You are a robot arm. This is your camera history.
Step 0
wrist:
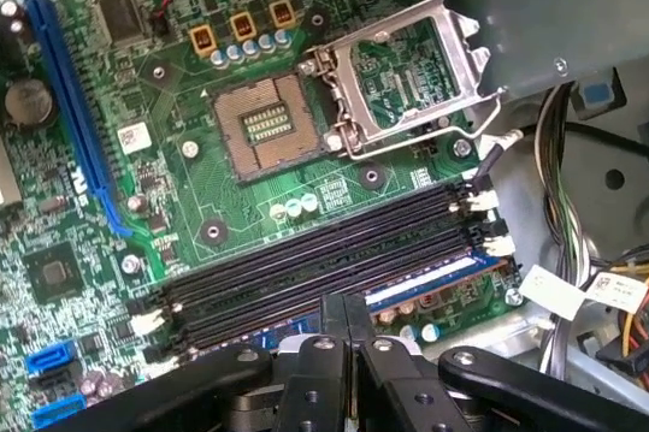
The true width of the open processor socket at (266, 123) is 0.04 m.
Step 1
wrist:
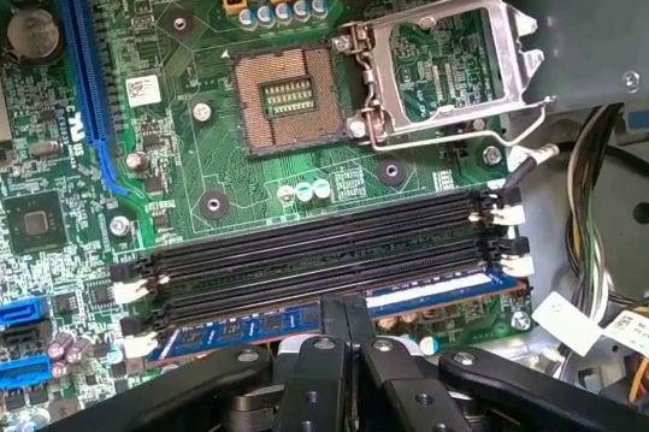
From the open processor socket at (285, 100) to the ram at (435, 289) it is 0.09 m.
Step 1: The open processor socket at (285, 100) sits 0.20 m from the camera.
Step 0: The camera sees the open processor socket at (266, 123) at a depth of 0.21 m.
